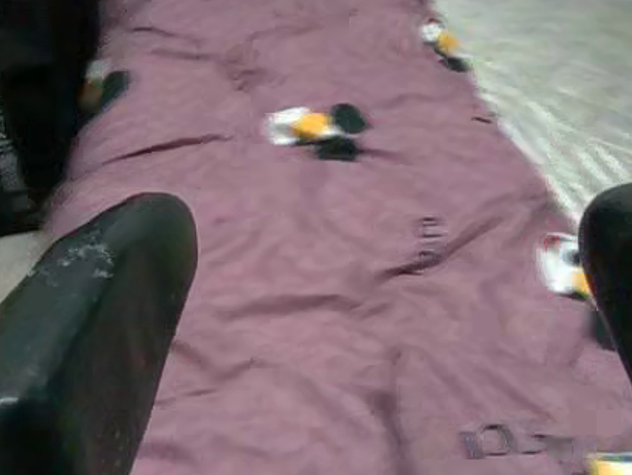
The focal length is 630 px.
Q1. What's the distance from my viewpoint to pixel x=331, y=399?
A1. Around 43.5 cm

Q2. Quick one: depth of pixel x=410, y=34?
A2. Around 85.0 cm

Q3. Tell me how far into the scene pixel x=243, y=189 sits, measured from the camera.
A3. Around 61.7 cm

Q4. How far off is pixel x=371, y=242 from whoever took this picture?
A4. Around 56.0 cm

